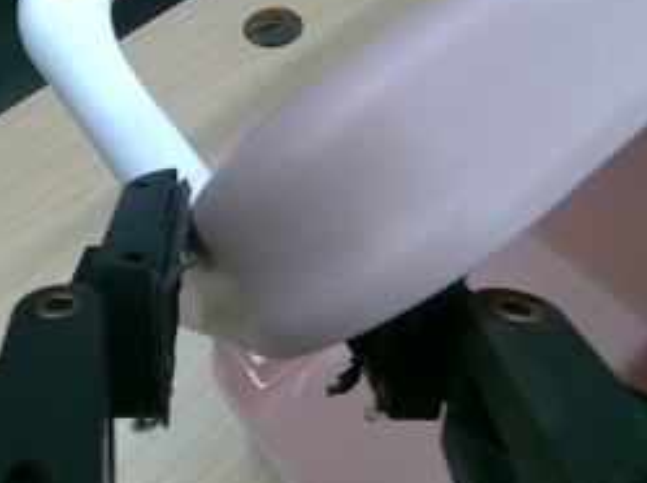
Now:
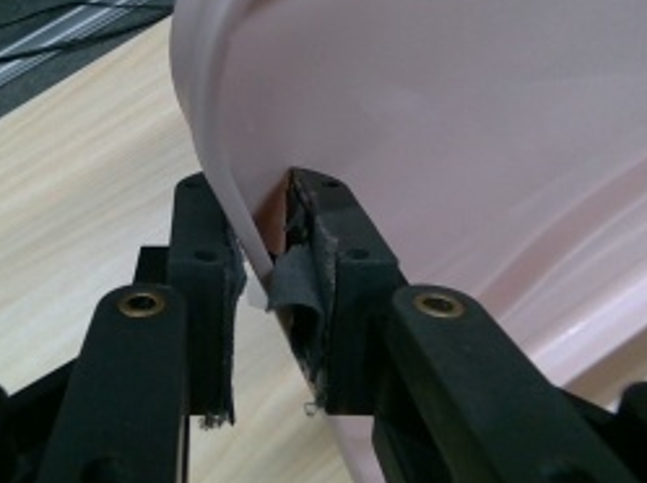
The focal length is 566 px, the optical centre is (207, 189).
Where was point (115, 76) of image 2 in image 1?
[31, 115]
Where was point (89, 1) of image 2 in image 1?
hidden
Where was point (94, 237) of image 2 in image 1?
[10, 238]
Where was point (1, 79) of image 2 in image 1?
out of view
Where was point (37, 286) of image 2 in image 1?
out of view
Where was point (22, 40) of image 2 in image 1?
out of view
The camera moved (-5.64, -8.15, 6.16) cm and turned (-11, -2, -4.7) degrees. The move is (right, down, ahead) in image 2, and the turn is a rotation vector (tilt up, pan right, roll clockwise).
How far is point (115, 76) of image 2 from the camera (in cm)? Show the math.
In image 1: (31, 115)
Lens distortion: small
Corrected for the turn = (31, 115) rotated by (11, 2, 4.7) degrees = (56, -13)
Parallax in y = -13 - 76 = -89 px
Pixels from centre = -13 - 189 = -202 px
Depth = (focal length * move down - pixels from centre * move ahead) / parallax = (566 * (-8.15) - (-202) * 6.16) / (-89) = (-4612.9 - (-1244.32)) / (-89) = -3368.58 / (-89) = 37.8 cm
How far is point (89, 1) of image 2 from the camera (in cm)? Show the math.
In image 1: hidden, so can't triangulate
Depth ~ 122.8 cm
